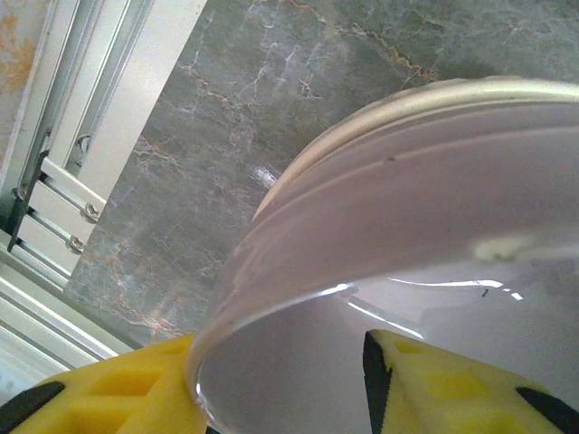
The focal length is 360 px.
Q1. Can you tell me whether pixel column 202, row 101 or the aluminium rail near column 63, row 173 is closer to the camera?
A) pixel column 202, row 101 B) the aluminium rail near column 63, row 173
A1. A) pixel column 202, row 101

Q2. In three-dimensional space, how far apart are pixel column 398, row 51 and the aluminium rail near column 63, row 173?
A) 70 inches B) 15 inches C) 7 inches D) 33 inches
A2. C) 7 inches

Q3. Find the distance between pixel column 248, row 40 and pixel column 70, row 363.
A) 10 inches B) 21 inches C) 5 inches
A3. A) 10 inches

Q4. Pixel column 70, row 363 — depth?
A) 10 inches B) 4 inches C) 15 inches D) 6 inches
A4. A) 10 inches

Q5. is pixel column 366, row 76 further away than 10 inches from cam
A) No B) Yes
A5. A) No

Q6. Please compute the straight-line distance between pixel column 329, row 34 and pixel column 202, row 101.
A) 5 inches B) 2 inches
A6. B) 2 inches

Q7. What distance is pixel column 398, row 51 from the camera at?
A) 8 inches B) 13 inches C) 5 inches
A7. C) 5 inches

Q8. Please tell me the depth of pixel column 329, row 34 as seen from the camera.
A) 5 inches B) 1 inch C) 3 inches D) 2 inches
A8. A) 5 inches

